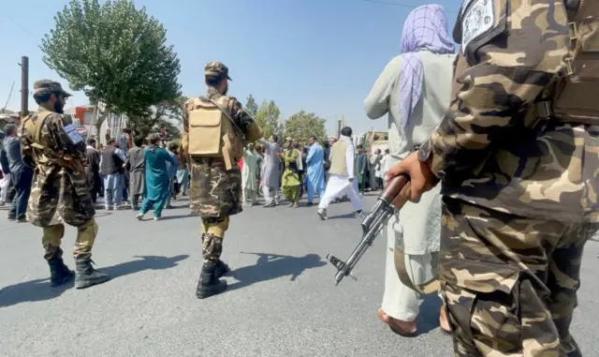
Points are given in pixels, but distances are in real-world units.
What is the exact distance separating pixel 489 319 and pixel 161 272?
3269 mm

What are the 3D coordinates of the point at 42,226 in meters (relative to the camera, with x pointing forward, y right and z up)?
(3.37, -2.31, -0.43)

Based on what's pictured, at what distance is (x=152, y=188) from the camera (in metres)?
7.21

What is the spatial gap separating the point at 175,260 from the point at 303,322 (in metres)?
2.10

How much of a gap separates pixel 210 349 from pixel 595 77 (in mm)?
2280

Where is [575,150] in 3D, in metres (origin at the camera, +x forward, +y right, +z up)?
(1.15, 0.84, 0.09)

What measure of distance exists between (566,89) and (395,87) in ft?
4.29

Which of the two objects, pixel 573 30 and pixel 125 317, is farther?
pixel 125 317

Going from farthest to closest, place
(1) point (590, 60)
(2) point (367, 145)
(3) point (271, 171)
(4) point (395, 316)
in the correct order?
(2) point (367, 145) > (3) point (271, 171) > (4) point (395, 316) > (1) point (590, 60)

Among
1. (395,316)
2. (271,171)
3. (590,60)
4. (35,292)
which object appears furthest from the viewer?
(271,171)

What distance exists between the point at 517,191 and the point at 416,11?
174cm

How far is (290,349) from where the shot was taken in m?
2.28

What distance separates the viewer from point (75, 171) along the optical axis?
3436mm

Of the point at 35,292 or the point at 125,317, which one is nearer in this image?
the point at 125,317

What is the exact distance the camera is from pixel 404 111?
2334 mm

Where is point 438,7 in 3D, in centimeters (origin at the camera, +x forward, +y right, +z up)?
(241, 89, 110)

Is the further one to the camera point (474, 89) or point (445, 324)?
point (445, 324)

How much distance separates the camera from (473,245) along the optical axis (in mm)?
1219

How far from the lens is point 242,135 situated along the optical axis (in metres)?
3.43

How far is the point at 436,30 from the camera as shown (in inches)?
94.0

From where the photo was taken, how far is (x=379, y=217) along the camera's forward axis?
1701 mm

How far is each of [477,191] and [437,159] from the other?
17 cm

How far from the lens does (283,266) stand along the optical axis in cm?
391
